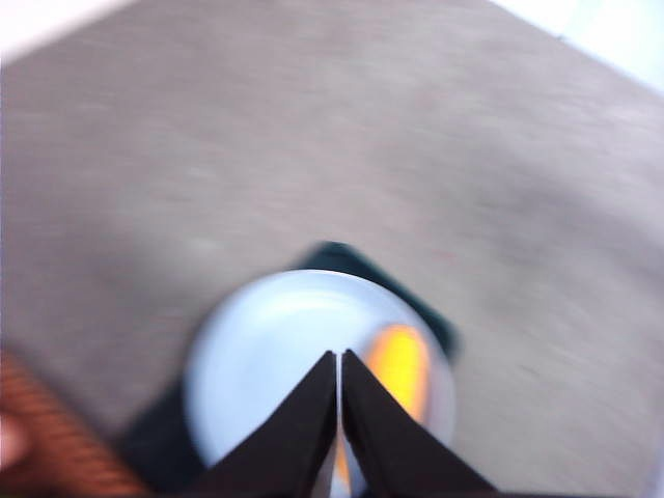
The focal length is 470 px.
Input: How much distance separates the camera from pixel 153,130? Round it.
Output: I'd estimate 0.54m.
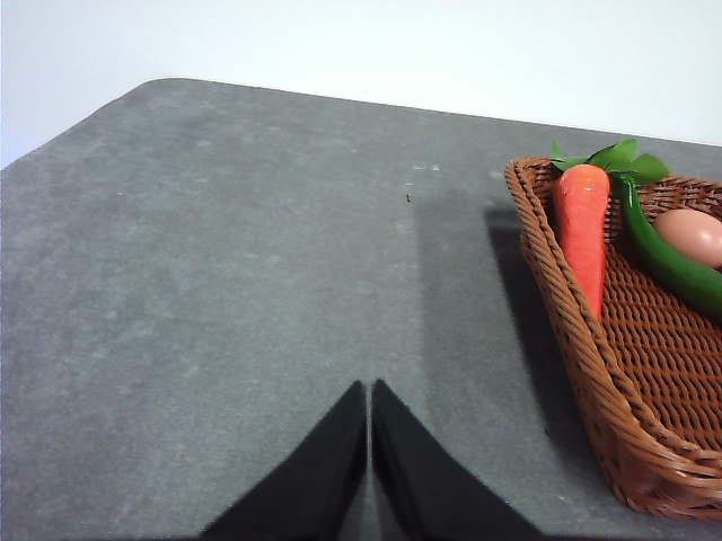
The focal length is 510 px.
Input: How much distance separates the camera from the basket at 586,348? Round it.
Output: I'd estimate 0.23m.
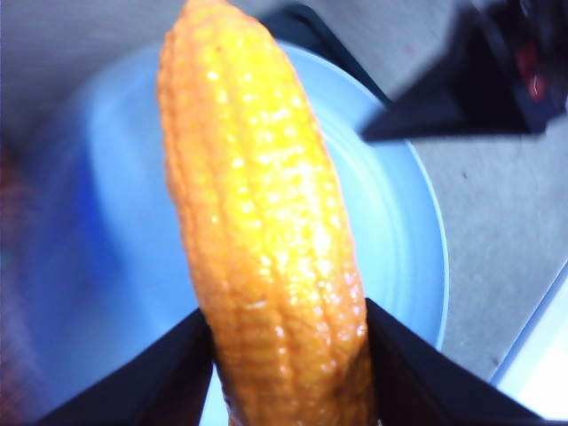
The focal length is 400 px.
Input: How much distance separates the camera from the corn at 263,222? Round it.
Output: I'd estimate 0.09m.
